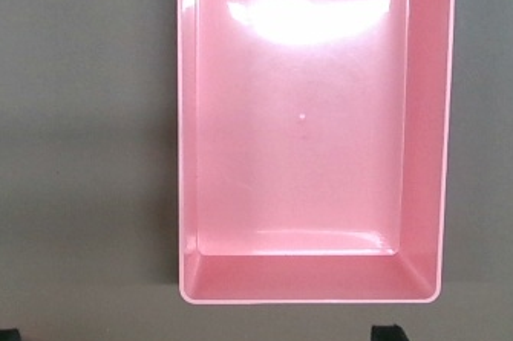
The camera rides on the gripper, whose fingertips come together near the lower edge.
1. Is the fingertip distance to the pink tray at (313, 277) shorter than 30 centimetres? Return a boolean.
false
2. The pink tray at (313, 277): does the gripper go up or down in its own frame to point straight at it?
down
